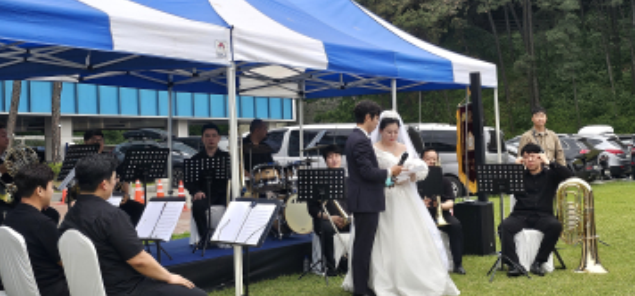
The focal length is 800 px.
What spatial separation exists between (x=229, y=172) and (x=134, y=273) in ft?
13.1

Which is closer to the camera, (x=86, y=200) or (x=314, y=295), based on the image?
(x=86, y=200)

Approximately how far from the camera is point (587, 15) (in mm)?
48048

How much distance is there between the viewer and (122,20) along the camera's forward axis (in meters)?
5.66

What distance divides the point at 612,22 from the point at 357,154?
43.6 metres

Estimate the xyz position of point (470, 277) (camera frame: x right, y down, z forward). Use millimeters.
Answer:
(1553, 1316, 8013)

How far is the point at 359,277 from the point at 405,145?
49.8 inches

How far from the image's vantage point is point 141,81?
9.97 metres

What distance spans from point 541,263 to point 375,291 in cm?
210

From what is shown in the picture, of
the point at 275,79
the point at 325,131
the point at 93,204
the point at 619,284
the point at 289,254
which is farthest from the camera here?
the point at 325,131

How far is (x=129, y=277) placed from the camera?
15.1 ft

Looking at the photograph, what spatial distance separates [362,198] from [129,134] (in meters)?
25.4

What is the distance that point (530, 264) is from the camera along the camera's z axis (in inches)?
318

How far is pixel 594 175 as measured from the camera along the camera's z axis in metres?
21.6

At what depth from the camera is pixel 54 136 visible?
27380mm

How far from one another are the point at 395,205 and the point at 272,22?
208cm

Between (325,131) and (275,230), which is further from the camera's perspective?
(325,131)

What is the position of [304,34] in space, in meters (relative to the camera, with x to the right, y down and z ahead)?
(-0.12, -1.06, 7.51)

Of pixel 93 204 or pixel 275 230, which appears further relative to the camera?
pixel 275 230

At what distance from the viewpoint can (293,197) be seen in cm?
936

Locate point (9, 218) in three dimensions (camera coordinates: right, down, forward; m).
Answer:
(-1.98, 0.46, 5.21)

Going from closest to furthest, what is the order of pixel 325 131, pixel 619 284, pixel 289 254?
pixel 619 284, pixel 289 254, pixel 325 131

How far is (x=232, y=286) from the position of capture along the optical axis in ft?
26.0
